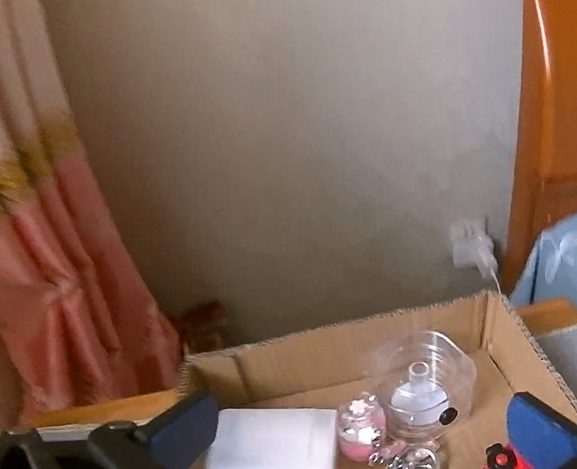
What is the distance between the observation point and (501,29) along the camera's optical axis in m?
0.722

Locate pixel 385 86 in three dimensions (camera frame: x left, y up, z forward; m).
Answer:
(-0.162, 0.264, 0.776)

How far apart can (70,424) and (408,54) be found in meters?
0.739

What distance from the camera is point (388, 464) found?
0.289m

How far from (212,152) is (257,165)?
0.085 m

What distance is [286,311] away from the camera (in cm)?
100.4

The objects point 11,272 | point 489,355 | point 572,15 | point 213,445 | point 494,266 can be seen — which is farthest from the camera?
point 494,266

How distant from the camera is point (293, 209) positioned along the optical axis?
0.883 metres

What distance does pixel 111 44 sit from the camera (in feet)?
2.282

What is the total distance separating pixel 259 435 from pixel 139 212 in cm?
65.2

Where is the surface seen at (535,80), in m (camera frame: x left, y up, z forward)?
(-0.379, 0.259, 0.634)

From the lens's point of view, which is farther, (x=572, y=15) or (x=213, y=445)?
(x=572, y=15)

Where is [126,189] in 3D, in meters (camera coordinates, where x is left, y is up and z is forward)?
(0.305, 0.088, 0.829)

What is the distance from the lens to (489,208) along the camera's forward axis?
916 mm

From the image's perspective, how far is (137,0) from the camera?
0.665 m

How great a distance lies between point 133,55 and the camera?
71.0cm

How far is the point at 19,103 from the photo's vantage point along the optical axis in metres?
0.474

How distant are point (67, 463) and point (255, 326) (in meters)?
0.948

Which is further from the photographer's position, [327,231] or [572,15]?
[327,231]

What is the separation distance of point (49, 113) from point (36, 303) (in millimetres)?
245

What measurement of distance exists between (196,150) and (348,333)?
22.04 inches

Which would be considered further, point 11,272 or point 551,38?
point 551,38

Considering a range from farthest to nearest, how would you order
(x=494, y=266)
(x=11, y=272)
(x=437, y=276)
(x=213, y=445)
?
(x=437, y=276) > (x=494, y=266) > (x=11, y=272) > (x=213, y=445)
